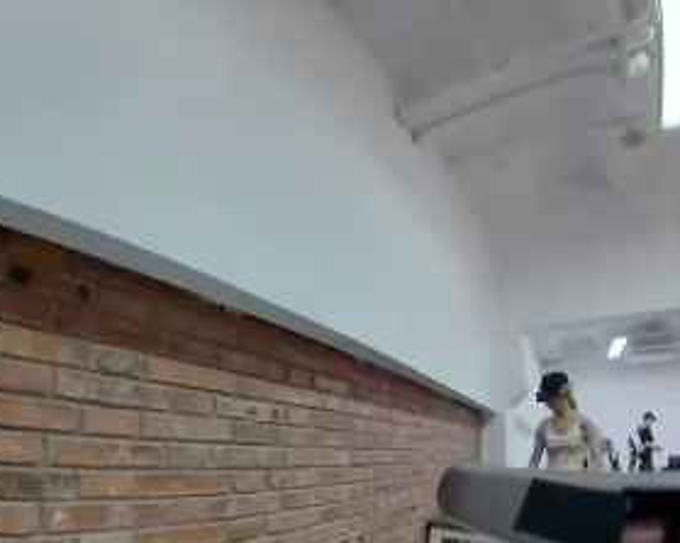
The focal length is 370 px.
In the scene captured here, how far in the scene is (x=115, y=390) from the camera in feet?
1.88

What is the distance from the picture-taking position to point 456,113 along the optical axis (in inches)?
86.84

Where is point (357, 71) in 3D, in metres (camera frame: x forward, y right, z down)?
(1.845, 0.108, -0.980)

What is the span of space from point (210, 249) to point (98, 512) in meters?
0.55

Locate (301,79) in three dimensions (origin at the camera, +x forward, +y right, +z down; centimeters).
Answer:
(130.1, -11.2, -67.6)

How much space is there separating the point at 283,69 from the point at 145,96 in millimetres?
645

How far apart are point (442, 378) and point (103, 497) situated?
1.53 meters

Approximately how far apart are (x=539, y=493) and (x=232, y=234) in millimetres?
743

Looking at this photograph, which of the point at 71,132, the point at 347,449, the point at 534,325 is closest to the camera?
the point at 71,132

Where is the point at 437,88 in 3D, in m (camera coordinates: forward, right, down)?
(2.441, 0.638, -1.181)

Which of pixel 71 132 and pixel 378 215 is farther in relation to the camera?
pixel 378 215

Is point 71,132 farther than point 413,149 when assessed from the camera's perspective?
No

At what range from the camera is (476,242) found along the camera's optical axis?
10.677ft

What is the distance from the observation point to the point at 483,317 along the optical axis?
2.83 m

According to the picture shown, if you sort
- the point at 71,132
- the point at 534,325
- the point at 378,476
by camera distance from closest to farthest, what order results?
the point at 71,132 < the point at 378,476 < the point at 534,325

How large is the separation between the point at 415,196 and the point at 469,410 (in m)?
1.58

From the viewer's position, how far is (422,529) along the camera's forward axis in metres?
1.55

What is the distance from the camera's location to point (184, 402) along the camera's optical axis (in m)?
0.69

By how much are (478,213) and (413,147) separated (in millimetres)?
1687

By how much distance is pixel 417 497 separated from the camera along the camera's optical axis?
1.57 m

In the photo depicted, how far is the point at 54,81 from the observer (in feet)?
1.72

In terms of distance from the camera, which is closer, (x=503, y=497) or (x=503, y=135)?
(x=503, y=497)

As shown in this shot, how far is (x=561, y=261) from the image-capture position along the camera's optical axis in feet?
10.92
